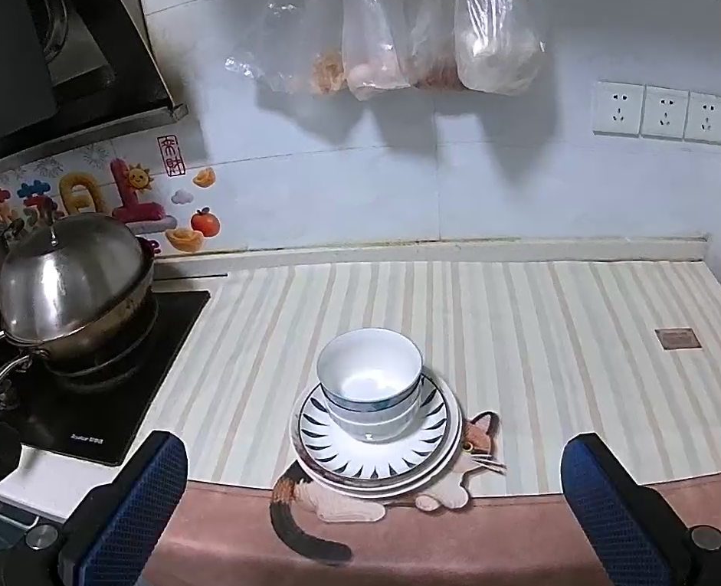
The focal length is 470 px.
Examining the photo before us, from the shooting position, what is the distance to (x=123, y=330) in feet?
2.164

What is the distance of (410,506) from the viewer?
1.547ft

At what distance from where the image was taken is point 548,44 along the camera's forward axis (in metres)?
0.579

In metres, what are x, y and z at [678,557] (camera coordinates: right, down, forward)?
(0.056, 0.047, 0.060)

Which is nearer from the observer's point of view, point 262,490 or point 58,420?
point 262,490

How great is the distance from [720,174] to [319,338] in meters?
0.755

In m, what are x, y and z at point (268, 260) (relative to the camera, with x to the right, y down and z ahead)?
(-0.169, -0.061, 0.863)

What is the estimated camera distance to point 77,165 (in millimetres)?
783

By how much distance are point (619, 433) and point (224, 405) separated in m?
0.520

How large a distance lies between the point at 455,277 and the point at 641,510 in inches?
28.53

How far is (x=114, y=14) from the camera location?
0.481 meters

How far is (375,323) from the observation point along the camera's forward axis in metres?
0.721

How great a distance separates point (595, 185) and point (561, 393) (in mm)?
364

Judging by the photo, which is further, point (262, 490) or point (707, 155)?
point (707, 155)

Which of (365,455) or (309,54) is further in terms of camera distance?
(309,54)

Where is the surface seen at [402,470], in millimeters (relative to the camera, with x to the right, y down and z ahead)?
(44, 190, 481)

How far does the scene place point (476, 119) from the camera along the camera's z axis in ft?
2.202

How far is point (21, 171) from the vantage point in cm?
79.7

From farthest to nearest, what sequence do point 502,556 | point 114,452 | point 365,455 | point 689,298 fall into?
point 689,298
point 114,452
point 365,455
point 502,556

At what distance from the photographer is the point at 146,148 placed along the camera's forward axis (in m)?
0.754

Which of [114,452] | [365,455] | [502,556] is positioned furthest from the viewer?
[114,452]

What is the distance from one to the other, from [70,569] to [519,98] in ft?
2.389

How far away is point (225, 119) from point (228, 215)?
0.184 metres
